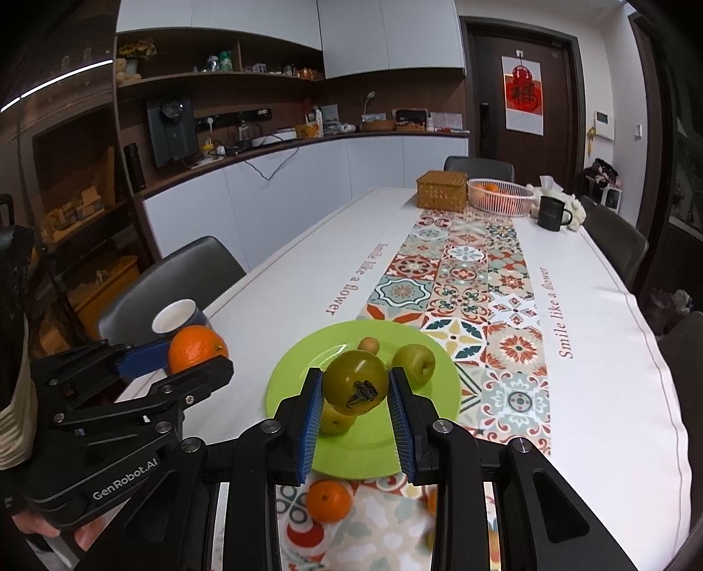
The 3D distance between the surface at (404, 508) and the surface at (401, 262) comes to 45.9 cm.
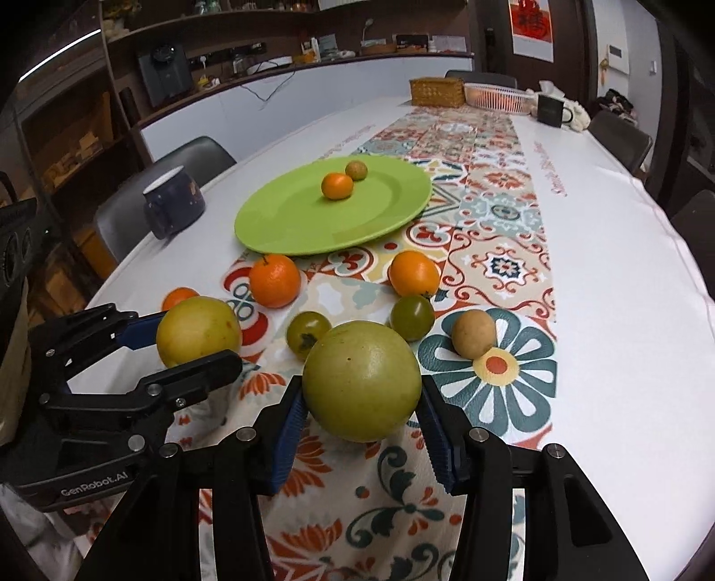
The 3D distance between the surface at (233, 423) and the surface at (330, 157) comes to 44.1 cm.
